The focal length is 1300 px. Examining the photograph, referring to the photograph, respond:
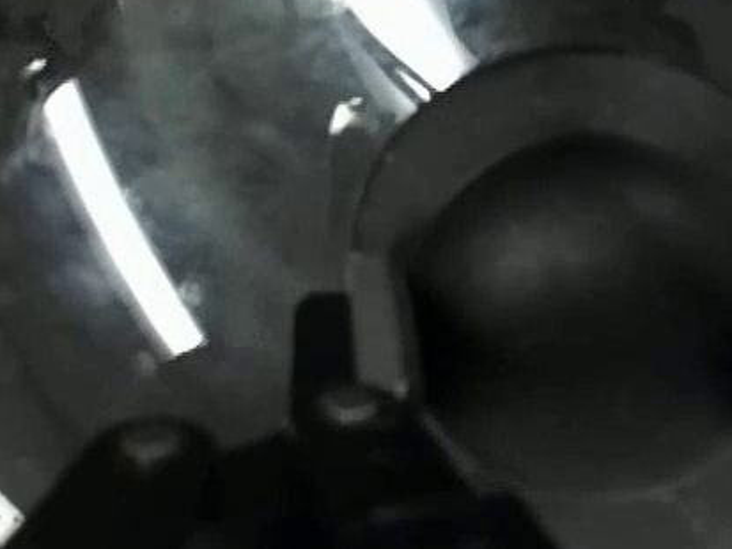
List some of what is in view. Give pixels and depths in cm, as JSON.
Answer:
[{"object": "dark knob", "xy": [598, 309], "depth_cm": 15.5}]

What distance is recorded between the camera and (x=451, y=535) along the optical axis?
3.96 inches

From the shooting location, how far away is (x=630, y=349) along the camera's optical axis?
155 mm

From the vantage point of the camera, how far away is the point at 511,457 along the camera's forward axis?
0.526 ft

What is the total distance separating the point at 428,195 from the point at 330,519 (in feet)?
0.208

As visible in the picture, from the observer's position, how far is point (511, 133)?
0.544 feet

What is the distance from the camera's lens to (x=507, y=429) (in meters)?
0.159

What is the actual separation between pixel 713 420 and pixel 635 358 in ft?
0.042

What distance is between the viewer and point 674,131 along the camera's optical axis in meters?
0.165

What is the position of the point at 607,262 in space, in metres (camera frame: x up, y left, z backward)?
(0.001, -0.028, -0.154)

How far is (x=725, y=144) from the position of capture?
16.7cm

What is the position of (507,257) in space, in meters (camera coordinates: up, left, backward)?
(0.002, -0.017, -0.156)

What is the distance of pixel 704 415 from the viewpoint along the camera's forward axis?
15.8 centimetres
